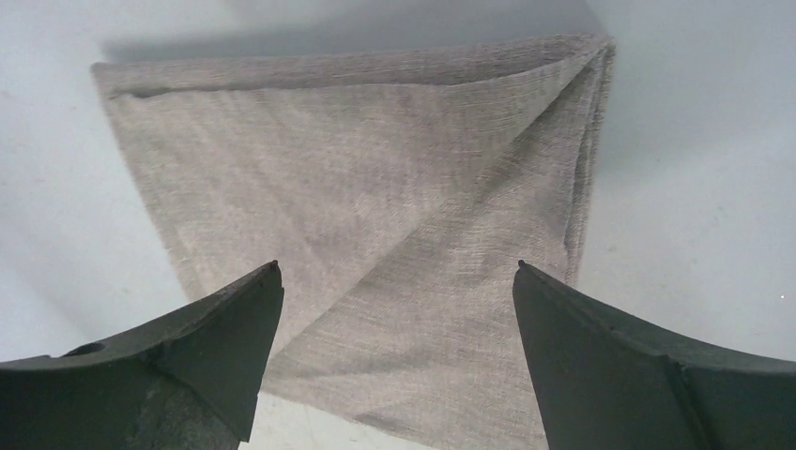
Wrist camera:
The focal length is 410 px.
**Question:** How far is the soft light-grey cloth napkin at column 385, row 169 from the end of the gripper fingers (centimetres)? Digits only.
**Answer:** 5.7

